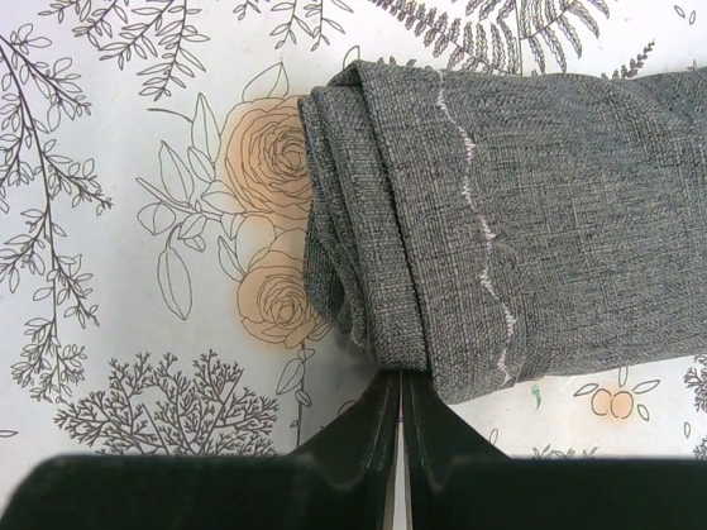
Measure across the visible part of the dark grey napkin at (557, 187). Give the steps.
Actual size ≈ 8.3 cm
Opposite edges: (555, 75), (561, 374)
Size in the image = √((561 − 555)² + (374 − 75)²) = 299 px
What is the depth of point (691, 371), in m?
0.176
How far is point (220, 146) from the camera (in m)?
0.142
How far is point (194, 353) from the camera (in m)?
0.142
